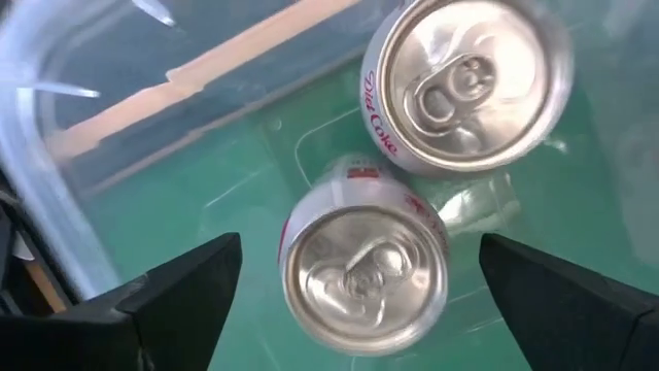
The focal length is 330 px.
Is the silver can at pixel 467,67 on the gripper's right or left side? Right
So how far away from us is the silver can at pixel 467,67 in this picture? A rough figure will do. Say it as you would aloud. Nine centimetres
